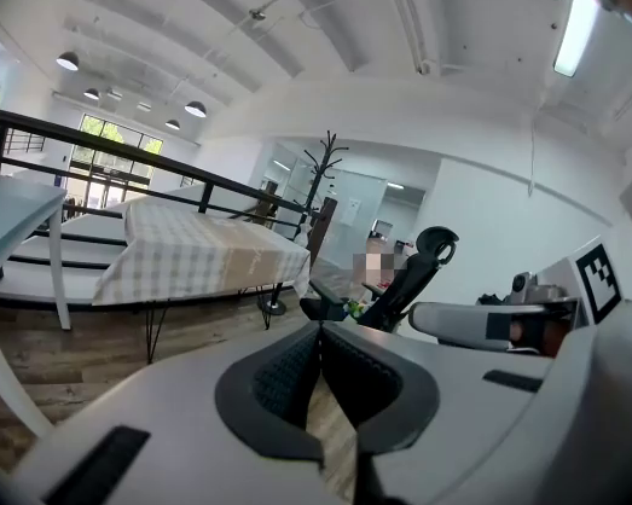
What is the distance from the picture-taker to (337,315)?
105.4cm

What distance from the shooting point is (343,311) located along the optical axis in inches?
43.00

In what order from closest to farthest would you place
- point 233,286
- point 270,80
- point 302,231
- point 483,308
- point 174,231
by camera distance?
point 483,308, point 174,231, point 233,286, point 302,231, point 270,80

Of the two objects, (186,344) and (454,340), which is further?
(186,344)

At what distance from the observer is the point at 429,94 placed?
1677 mm

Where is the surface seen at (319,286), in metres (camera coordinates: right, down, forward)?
(0.020, 0.201, 1.056)

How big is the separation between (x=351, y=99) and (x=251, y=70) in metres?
2.517

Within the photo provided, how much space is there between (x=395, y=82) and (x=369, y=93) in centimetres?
44.5

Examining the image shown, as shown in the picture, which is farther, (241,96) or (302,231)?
(241,96)

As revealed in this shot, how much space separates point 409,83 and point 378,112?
0.656m

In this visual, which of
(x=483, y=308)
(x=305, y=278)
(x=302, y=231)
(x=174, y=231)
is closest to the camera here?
(x=483, y=308)

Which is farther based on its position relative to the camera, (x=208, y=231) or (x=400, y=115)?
(x=400, y=115)

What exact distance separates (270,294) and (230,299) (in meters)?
0.440

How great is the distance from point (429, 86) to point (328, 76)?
1907mm

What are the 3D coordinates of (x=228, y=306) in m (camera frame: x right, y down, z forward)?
(-0.790, 0.500, 1.565)

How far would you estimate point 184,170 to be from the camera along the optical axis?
906 millimetres

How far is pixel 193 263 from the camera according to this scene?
0.671 metres

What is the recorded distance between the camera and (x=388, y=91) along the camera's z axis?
199.0cm

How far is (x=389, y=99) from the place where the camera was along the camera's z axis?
2002 mm

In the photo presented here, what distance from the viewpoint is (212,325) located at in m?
1.247

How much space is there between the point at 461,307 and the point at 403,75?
11.057ft

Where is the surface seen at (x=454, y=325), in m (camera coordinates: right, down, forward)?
(0.096, 0.053, 0.106)

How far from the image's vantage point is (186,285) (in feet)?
2.247
